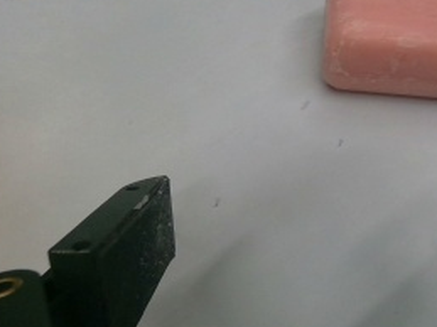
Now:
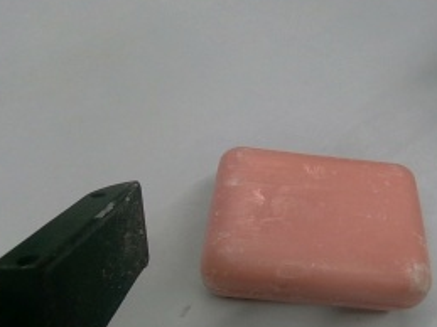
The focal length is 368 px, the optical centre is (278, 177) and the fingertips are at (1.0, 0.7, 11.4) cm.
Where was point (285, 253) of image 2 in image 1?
[405, 26]
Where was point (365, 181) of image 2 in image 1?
out of view
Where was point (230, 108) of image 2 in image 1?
out of view
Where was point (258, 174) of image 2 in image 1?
out of view
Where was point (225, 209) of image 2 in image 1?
out of view
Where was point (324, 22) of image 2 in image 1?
out of view
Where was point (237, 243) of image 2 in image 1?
[359, 20]
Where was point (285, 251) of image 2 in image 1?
[405, 25]
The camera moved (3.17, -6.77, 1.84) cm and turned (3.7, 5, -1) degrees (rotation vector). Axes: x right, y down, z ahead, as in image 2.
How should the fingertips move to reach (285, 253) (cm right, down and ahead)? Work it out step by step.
Match in image 1: (405, 26)
Lens distortion: small
Corrected for the turn = (405, 26) rotated by (-3.7, -5, 1) degrees = (370, 58)
Disparity in y = 58 - 253 = -195 px
Pixels from centre = 58 - 177 = -119 px
Depth = (focal length * move down - pixels from centre * move ahead) / disparity = (368 * (-6.77) - (-119) * 1.84) / (-195) = (-2491.36 - (-218.96)) / (-195) = -2272.4 / (-195) = 11.7 cm
Right of the camera = (x - centre x) * depth / focal length = (285 - 278) * 11.7 / 368 = 0.2 cm
Down from the camera = (y - centre y) * depth / focal length = (253 - 177) * 11.7 / 368 = 2.4 cm
From the fingertips = (right, down, depth) - fingertips = (0.2, 2.4, 11.7) - (1.0, 0.7, 11.4) = (-0.8, 1.7, 0.3) cm
Between the fingers? maybe
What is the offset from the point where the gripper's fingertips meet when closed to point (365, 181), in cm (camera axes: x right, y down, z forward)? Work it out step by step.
Match in image 1: out of view, so can't triangulate
Estimated depth: about 13.4 cm
Right of the camera = (x - centre x) * depth / focal length = (365 - 278) * 13.4 / 368 = 3.2 cm
Down from the camera = (y - centre y) * depth / focal length = (181 - 177) * 13.4 / 368 = 0.1 cm
From the fingertips = (right, down, depth) - fingertips = (3.2, 0.1, 13.4) - (1.0, 0.7, 11.4) = (2.2, -0.6, 2.0) cm
Between the fingers? no
